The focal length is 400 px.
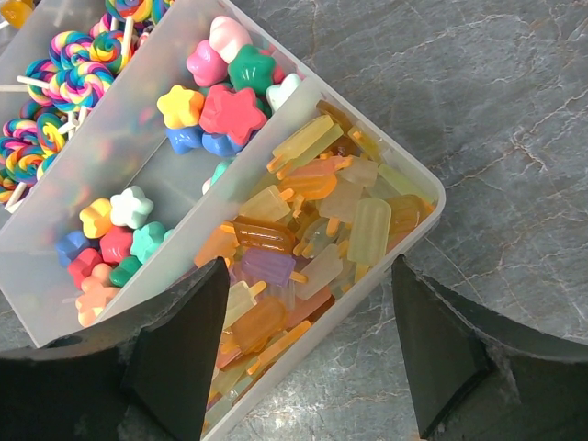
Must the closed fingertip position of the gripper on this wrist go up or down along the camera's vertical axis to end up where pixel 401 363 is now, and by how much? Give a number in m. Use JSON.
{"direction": "down", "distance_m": 0.050}

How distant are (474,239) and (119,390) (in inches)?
6.25

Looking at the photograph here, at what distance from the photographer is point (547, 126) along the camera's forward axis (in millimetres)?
172

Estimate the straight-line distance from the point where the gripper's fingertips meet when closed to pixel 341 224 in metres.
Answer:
0.039

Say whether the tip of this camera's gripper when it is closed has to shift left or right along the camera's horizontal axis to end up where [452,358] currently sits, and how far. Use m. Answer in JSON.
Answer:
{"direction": "right", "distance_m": 0.028}

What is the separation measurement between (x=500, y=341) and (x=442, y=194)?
10.1 centimetres

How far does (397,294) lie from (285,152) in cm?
8.0

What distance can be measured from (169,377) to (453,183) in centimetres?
14.9

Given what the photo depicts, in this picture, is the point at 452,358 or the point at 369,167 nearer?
the point at 452,358

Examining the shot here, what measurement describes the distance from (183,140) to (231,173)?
0.051m

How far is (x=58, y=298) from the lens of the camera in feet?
0.700

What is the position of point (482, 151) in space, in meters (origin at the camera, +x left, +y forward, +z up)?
(-0.088, 0.180, 0.032)

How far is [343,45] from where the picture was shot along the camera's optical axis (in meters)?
0.207

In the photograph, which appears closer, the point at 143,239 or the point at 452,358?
the point at 452,358

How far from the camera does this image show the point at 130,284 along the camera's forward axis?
0.185m

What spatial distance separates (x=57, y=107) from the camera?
8.59 inches

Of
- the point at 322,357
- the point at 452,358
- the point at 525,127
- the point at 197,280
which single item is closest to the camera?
the point at 452,358

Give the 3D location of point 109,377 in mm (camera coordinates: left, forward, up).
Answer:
(29, 64, -25)

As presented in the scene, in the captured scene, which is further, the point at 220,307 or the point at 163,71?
the point at 163,71

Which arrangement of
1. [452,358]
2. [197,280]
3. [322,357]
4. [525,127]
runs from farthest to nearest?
[322,357] > [525,127] > [197,280] > [452,358]

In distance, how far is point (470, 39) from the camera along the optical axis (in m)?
0.186

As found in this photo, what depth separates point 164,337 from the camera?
86 millimetres

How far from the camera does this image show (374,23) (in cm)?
20.3

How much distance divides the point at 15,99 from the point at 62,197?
0.068m

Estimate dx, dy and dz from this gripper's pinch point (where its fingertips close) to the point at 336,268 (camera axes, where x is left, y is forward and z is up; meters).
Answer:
(-0.014, 0.031, -0.005)

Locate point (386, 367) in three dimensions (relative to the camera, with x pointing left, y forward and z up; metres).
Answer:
(-0.044, 0.186, -0.070)

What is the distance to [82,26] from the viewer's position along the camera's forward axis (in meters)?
0.223
